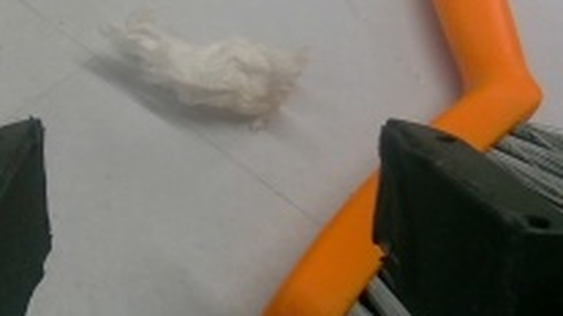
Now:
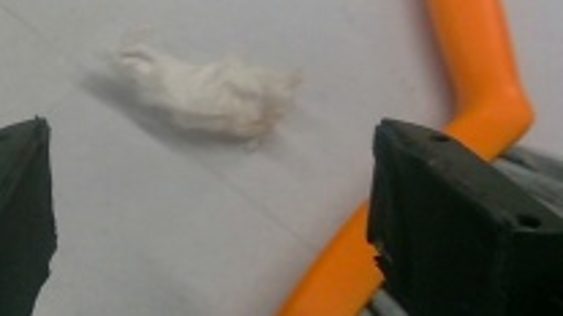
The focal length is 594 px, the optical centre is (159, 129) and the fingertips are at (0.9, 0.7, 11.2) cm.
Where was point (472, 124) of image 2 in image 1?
[479, 103]
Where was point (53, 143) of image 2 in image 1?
[50, 135]
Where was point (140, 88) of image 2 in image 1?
[144, 64]
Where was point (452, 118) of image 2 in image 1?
[459, 98]
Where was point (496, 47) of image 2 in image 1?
[500, 32]
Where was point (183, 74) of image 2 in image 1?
[188, 52]
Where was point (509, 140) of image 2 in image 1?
[518, 117]
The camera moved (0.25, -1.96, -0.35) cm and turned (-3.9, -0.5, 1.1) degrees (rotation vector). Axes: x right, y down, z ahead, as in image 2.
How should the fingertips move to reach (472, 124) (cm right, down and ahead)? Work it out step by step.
Same point in image 1: (479, 103)
Lens distortion: small
Corrected for the turn = (479, 103) rotated by (3.9, 0.5, -1.1) degrees = (487, 56)
Parallax in y = 56 − 124 = -68 px
Pixels from centre = 56 − 129 = -73 px
Depth = (focal length × move down − pixels from centre × move ahead) / parallax = (594 × (-1.96) − (-73) × (-0.35)) / (-68) = (-1164.24 − 25.55) / (-68) = -1189.79 / (-68) = 17.5 cm
Right of the camera = (x − centre x) × depth / focal length = (472 − 159) × 17.5 / 594 = 9.2 cm
Down from the camera = (y − centre y) × depth / focal length = (124 − 129) × 17.5 / 594 = -0.1 cm
From the fingertips = (right, down, depth) − fingertips = (9.2, -0.1, 17.5) − (0.9, 0.7, 11.2) = (8.3, -0.8, 6.3) cm
Is that point where the fingertips would close? no
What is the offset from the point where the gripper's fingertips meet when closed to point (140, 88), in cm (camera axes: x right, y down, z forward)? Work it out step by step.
Same point in image 1: (144, 64)
Lens distortion: small
Corrected for the turn = (144, 64) rotated by (3.9, 0.5, -1.1) degrees = (147, 23)
Parallax in y = 23 − 88 = -65 px
Pixels from centre = 23 − 129 = -106 px
Depth = (focal length × move down − pixels from centre × move ahead) / parallax = (594 × (-1.96) − (-106) × (-0.35)) / (-65) = (-1164.24 − 37.1) / (-65) = -1201.34 / (-65) = 18.5 cm
Right of the camera = (x − centre x) × depth / focal length = (140 − 159) × 18.5 / 594 = -0.6 cm
Down from the camera = (y − centre y) × depth / focal length = (88 − 129) × 18.5 / 594 = -1.3 cm
From the fingertips = (right, down, depth) − fingertips = (-0.6, -1.3, 18.5) − (0.9, 0.7, 11.2) = (-1.5, -2.0, 7.3) cm
Is that point where the fingertips would close? no
